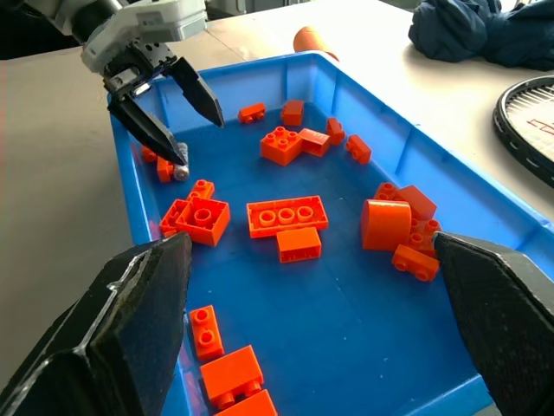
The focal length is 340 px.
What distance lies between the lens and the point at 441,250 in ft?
0.31

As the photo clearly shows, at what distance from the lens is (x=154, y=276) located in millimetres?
71

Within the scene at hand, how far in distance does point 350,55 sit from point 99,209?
1.476ft

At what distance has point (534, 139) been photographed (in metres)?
0.36

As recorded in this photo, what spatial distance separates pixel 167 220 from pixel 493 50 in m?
0.55

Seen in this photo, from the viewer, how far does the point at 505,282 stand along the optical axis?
68 millimetres

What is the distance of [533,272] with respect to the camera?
2.66 inches

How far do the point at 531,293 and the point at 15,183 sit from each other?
38.7cm

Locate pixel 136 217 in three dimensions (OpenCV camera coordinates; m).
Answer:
(-0.085, 0.006, 0.212)

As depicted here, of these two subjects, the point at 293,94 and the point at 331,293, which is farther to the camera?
the point at 293,94

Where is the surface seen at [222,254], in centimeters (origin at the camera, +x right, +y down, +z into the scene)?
(-3.7, 3.5, 25.6)

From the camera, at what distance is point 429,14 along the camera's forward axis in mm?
508

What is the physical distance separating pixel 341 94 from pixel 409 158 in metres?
0.11

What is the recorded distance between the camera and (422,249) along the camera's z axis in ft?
0.81

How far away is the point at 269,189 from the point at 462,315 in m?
0.23

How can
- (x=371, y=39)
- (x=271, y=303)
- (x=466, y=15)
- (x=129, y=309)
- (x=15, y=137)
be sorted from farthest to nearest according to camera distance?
(x=371, y=39)
(x=466, y=15)
(x=15, y=137)
(x=271, y=303)
(x=129, y=309)

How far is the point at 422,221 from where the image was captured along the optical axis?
0.881ft

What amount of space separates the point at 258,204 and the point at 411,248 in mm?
120

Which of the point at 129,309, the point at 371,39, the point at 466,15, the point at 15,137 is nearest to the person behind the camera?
the point at 129,309

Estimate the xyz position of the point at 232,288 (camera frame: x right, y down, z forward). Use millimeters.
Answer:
(-28, 55, 236)

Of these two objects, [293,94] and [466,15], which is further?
[466,15]

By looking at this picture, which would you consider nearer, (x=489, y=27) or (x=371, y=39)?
(x=489, y=27)

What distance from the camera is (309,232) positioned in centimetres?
25.2
